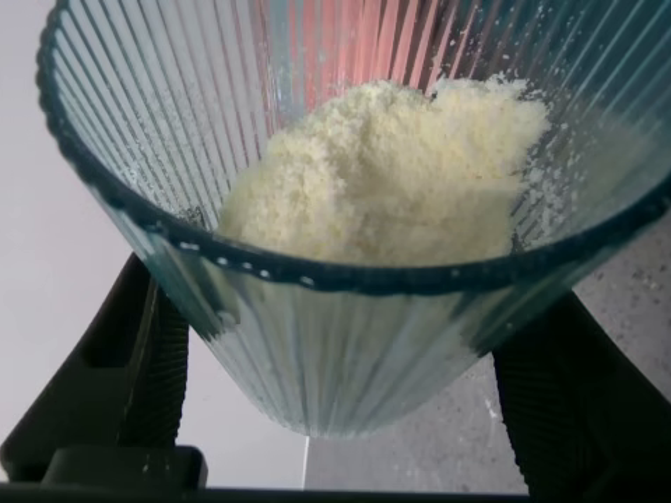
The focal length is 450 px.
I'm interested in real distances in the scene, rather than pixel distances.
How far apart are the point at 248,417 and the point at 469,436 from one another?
347mm

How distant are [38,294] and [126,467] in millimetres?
498

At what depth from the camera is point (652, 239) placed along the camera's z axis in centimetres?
20.1

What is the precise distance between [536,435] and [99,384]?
0.264ft

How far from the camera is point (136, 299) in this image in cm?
8.7

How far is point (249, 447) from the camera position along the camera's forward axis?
0.646m

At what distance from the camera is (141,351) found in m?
0.077

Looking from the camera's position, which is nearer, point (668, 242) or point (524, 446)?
point (524, 446)

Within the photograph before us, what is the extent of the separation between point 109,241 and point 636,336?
18.07 inches

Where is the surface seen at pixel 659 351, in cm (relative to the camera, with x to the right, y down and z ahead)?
(14.0, 4.4, 20.9)

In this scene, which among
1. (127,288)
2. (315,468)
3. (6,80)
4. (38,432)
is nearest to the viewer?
(38,432)

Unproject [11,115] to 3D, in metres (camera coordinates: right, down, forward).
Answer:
(-0.297, -0.125, 0.386)

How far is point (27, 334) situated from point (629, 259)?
55.1 cm

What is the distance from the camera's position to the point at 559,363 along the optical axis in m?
0.083

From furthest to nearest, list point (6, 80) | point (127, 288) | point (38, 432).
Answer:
1. point (6, 80)
2. point (127, 288)
3. point (38, 432)

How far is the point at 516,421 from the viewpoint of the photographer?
9.7 cm

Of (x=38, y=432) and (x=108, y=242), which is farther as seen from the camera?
(x=108, y=242)

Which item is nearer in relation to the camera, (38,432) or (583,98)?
(38,432)

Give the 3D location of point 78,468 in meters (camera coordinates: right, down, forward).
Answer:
(-0.035, 0.030, 0.058)

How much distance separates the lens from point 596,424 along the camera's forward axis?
7.4 centimetres

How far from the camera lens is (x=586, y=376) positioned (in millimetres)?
80

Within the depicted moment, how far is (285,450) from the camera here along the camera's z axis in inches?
27.06

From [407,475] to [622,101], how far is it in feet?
1.426
